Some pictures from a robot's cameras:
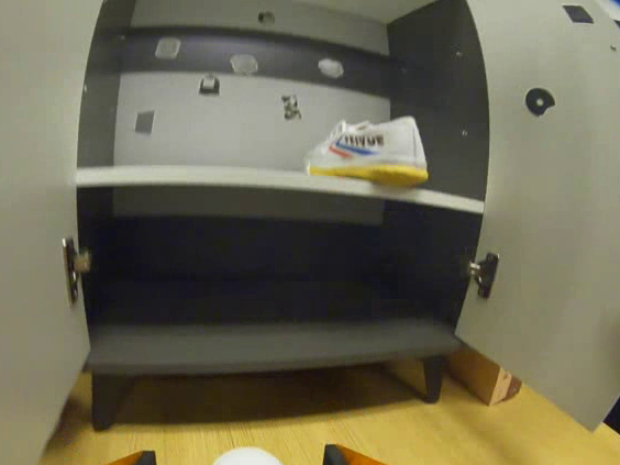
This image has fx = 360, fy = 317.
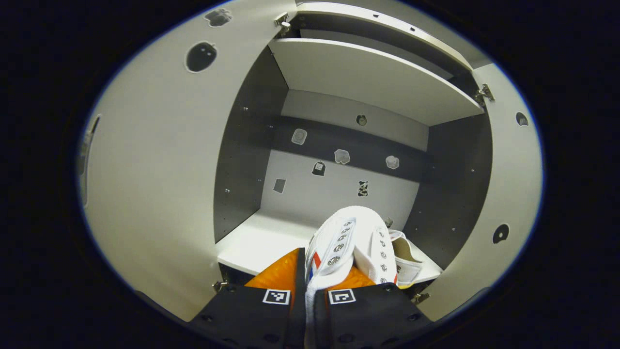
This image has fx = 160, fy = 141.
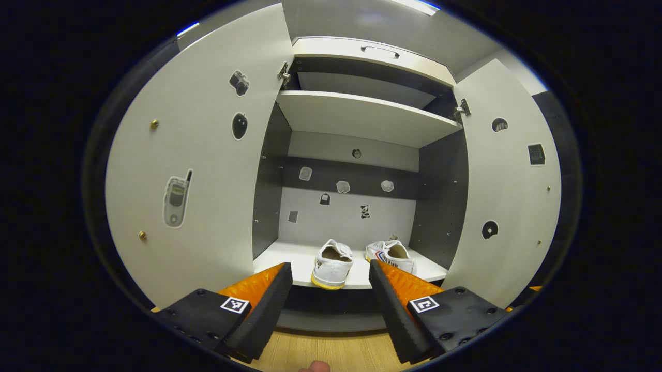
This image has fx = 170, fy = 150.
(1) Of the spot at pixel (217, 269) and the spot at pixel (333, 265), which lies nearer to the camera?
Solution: The spot at pixel (217, 269).
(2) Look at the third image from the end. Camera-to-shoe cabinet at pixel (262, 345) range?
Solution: 37.9 cm.
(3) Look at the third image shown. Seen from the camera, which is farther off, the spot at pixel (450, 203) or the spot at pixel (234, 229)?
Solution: The spot at pixel (450, 203).
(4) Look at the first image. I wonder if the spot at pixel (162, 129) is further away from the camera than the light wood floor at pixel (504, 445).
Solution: Yes.
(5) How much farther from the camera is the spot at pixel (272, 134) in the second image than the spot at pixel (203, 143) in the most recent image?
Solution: 28.7 cm.
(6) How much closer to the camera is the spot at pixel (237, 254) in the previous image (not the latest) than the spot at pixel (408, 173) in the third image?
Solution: 33.9 cm.
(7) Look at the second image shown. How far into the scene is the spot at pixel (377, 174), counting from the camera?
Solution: 42.4 cm.
